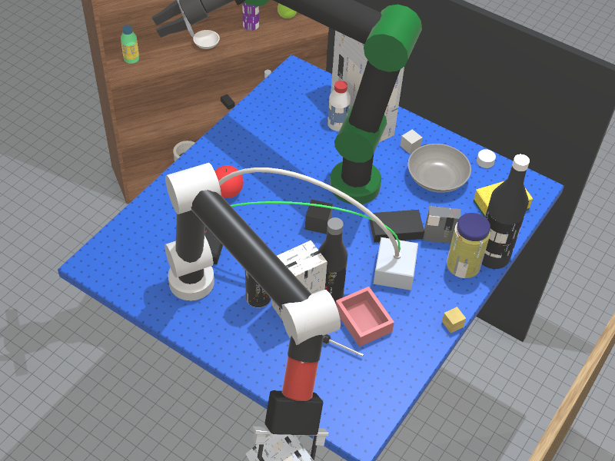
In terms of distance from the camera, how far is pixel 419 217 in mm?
2090

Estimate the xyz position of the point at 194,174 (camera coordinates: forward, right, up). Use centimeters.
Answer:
(163.1, -19.4, 9.6)

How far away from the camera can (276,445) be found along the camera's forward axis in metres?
1.664

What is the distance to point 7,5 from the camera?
398.7 centimetres

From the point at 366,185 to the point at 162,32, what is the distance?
0.556 metres

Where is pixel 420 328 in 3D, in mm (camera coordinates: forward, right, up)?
(1938, 232, -200)

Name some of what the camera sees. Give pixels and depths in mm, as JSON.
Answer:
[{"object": "jar", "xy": [468, 245], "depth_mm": 1931}]

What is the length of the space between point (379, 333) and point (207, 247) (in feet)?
1.264

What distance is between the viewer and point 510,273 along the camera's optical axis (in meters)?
2.834

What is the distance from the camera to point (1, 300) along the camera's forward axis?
304.6 centimetres

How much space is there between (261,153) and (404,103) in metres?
0.568

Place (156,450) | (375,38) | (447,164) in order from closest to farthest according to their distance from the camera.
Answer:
(375,38) → (447,164) → (156,450)

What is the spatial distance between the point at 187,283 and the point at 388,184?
54.0cm

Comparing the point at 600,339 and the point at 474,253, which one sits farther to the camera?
the point at 474,253

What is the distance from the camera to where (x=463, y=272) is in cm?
200.1

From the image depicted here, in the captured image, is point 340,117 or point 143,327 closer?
point 143,327

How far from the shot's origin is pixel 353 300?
1.949 m

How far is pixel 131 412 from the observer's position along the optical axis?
281.1 centimetres
